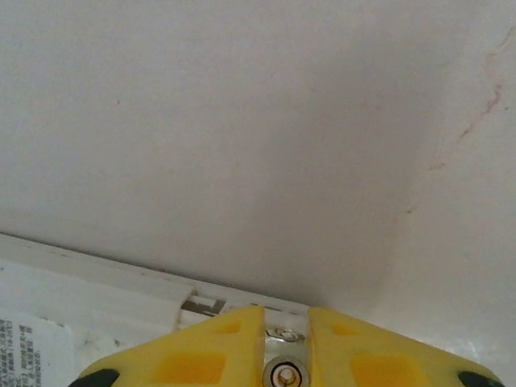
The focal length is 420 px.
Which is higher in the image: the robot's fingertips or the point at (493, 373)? In the image, the robot's fingertips appear higher than the point at (493, 373).
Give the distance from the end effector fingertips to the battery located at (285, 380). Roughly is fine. The separation between the fingertips and the battery located at (285, 380) measures 1cm.
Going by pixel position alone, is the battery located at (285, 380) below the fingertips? Yes.
